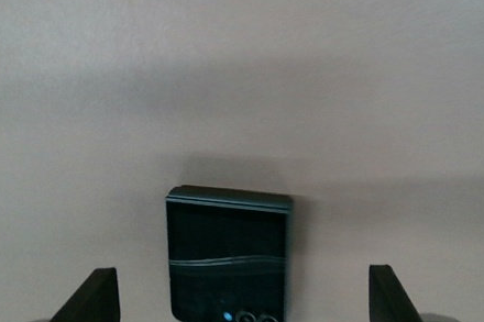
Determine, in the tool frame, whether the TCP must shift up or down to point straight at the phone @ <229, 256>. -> It's down in the gripper's frame.
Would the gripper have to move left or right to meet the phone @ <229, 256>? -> Left, I think.
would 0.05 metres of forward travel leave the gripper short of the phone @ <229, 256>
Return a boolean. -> true
